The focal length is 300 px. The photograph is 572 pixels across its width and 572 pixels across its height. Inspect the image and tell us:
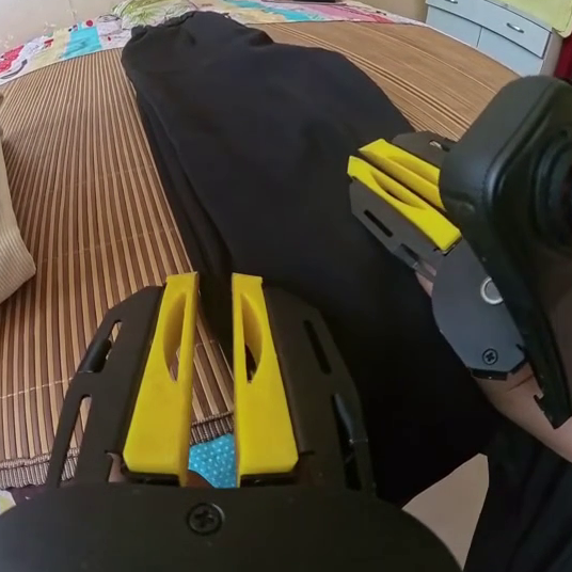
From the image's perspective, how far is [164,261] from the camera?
0.775 ft

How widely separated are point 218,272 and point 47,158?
34.4 centimetres

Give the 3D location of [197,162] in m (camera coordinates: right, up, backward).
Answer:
(-0.084, 0.125, -0.278)

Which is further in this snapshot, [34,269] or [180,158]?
[180,158]

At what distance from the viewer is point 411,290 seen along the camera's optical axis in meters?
0.221

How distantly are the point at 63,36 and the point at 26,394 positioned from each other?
1.726m

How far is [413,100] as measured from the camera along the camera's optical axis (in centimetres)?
48.1

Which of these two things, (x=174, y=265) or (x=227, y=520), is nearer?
(x=227, y=520)

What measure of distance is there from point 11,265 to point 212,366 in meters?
0.172

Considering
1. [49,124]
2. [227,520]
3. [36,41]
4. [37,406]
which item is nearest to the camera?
[227,520]

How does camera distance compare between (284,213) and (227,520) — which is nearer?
(227,520)

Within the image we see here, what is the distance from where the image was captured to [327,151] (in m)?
0.302

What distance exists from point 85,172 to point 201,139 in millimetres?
155

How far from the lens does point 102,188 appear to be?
0.286 meters

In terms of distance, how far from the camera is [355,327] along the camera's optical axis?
209 millimetres

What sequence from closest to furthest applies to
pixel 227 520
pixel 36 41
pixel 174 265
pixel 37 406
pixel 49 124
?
pixel 227 520 → pixel 37 406 → pixel 174 265 → pixel 49 124 → pixel 36 41

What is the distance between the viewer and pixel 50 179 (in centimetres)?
28.8

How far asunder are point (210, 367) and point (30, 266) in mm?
165

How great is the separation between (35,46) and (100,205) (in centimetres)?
156.3

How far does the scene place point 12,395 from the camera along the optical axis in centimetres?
14.9

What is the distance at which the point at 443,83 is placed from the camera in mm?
578

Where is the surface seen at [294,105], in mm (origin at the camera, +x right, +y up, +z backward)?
(19, 228, -348)

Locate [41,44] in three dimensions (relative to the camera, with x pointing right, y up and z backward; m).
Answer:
(-1.106, 1.220, -0.840)
